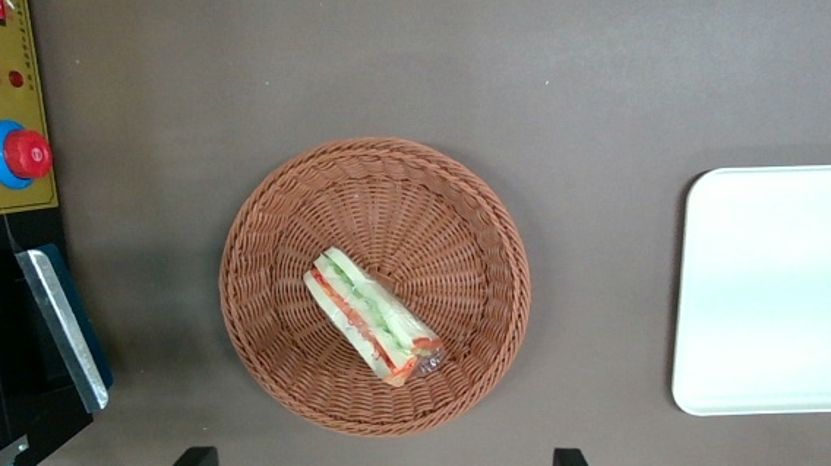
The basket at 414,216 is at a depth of 553 mm.
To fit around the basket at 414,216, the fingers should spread 289 mm.
